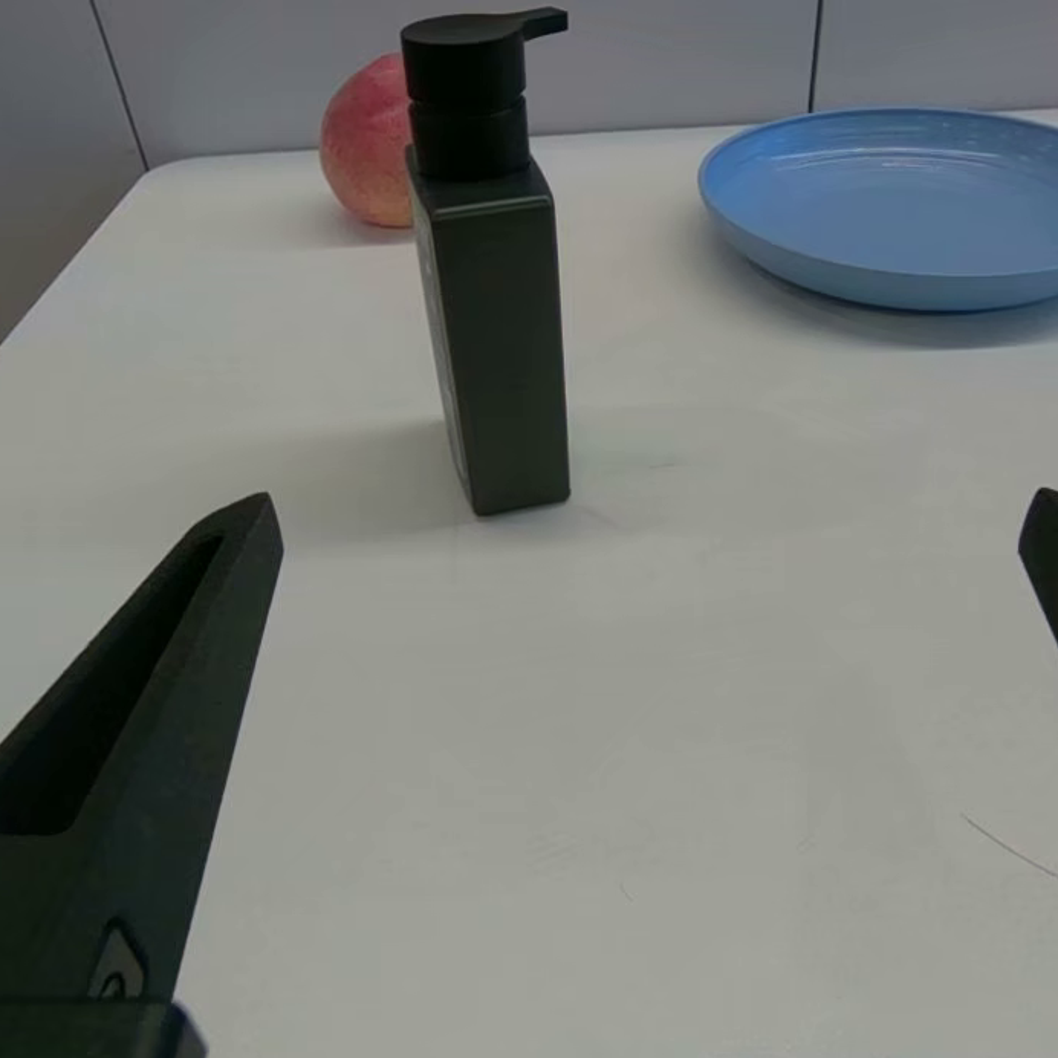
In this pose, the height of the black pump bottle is 136 mm.
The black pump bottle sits 255 mm from the camera.
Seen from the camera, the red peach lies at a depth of 455 mm.
